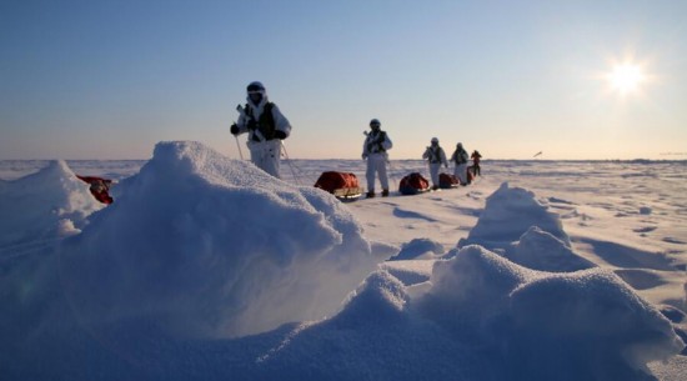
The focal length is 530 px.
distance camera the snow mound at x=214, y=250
8.0 ft
